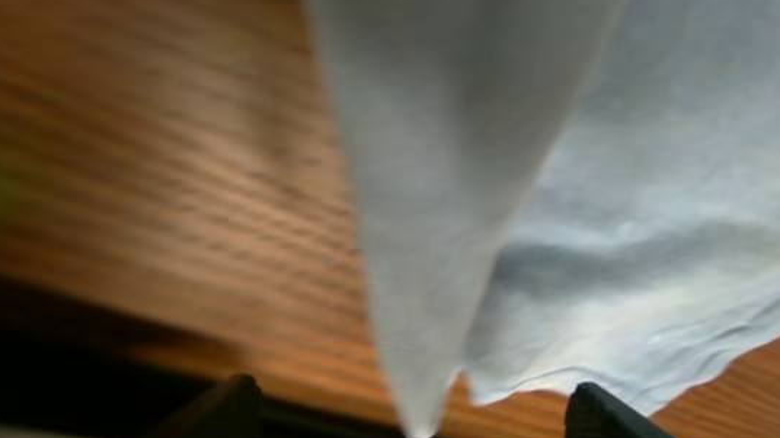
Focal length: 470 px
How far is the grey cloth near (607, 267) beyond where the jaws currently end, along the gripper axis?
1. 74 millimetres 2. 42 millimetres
2.
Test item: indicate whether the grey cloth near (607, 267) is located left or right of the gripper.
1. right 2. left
1.
